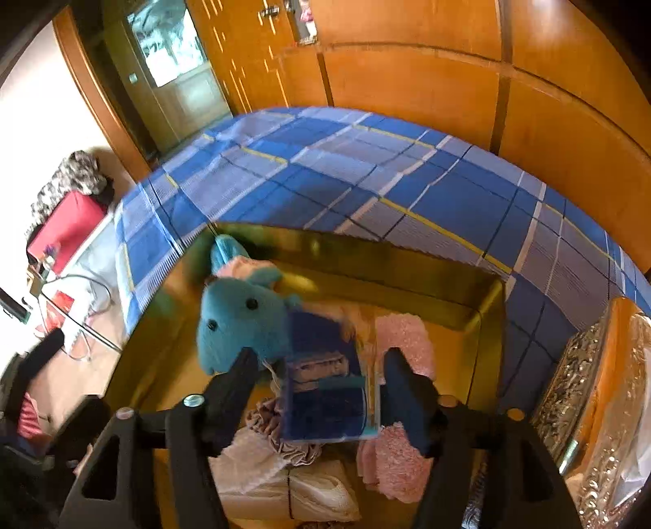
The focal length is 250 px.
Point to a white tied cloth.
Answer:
(285, 484)

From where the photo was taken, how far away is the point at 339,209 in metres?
0.277

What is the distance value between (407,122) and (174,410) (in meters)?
0.502

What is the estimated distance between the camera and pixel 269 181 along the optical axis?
0.345m

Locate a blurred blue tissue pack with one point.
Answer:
(326, 379)

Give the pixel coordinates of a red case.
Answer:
(65, 228)

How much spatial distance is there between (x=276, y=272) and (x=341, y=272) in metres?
0.057

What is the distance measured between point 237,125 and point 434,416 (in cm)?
72.1

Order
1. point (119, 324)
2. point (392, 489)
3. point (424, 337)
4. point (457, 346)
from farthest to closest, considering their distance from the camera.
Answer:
point (119, 324)
point (457, 346)
point (424, 337)
point (392, 489)

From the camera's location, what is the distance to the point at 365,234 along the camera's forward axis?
9.84 inches

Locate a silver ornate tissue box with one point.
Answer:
(602, 387)

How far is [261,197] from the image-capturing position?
0.328 m

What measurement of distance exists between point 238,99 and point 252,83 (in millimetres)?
296

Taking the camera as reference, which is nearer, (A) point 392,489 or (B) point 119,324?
(A) point 392,489

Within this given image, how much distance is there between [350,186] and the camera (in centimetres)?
29.5

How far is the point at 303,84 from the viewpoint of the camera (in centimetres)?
49.6

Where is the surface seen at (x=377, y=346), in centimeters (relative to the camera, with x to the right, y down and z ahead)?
(3.6, 3.9, 14.9)

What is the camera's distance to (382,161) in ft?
1.025

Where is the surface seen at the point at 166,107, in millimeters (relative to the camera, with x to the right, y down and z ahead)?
(-1946, -2241, 2121)

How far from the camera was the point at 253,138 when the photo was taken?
46.1 centimetres

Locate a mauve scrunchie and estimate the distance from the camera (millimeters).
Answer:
(298, 453), 123 millimeters

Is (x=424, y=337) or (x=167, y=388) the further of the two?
(x=167, y=388)
